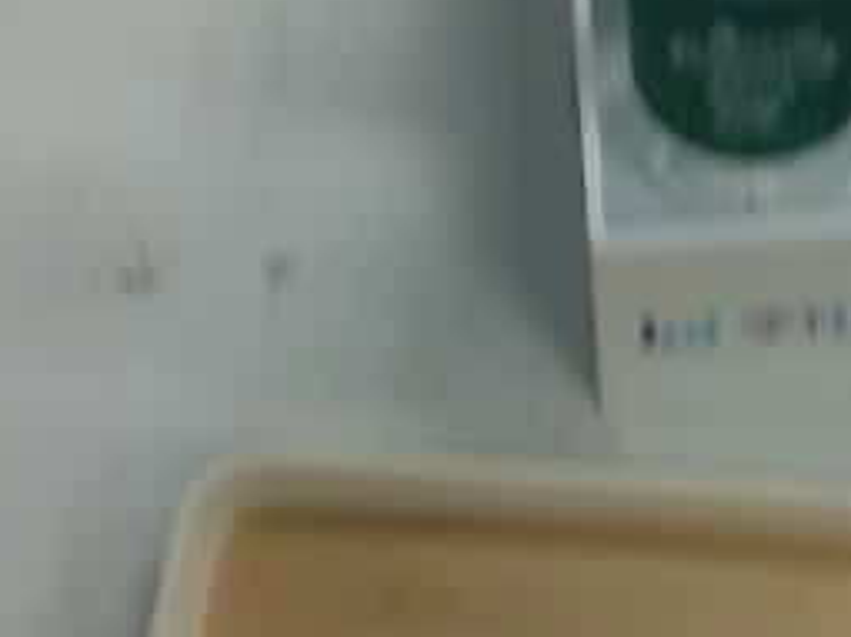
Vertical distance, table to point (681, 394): 19 millimeters
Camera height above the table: 447 millimeters
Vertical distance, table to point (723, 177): 40 millimeters
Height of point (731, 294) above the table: 63 millimeters
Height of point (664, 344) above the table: 43 millimeters
